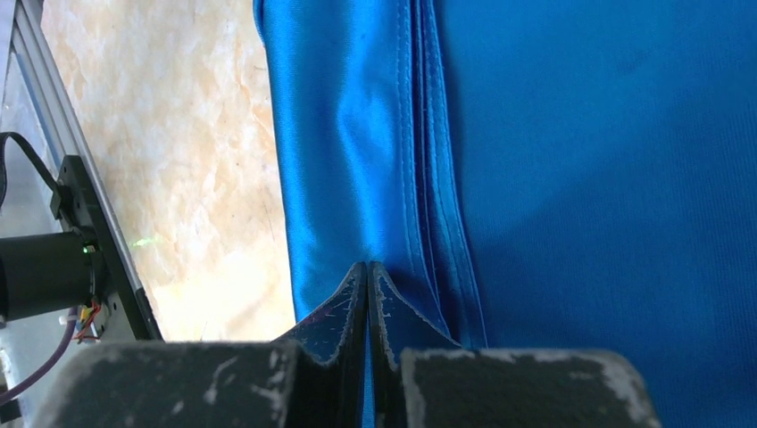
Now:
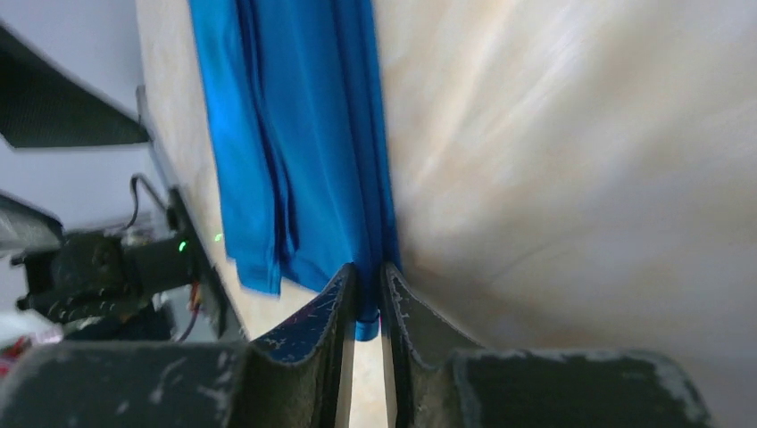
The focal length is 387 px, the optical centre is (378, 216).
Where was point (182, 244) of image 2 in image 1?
[85, 250]
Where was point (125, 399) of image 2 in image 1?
on the gripper
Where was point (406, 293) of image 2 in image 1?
on the gripper
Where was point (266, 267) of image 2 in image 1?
hidden
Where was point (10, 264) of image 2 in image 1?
out of view
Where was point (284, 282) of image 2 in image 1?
hidden
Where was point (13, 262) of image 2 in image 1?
out of view
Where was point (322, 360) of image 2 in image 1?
on the gripper
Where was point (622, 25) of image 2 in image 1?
out of view
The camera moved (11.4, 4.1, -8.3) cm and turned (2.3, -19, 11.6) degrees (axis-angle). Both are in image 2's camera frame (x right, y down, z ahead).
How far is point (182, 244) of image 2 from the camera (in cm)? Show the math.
In image 1: (85, 250)
Lens distortion: small
Corrected for the turn = (85, 250) rotated by (-2.3, 19, -11.6) degrees = (261, 297)
Shift in x = 261 - 182 = 79 px
Pixels from centre = 261 - 378 = -117 px
Depth = (focal length * move right - pixels from centre * move ahead) / shift = (387 * 11.4 - (-117) * (-8.3)) / 79 = (4411.8 - 971.1) / 79 = 3440.7 / 79 = 43.6 cm
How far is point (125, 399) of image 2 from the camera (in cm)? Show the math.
In image 1: it moves with the camera, so can't triangulate
Estimated depth ≈ 3.1 cm
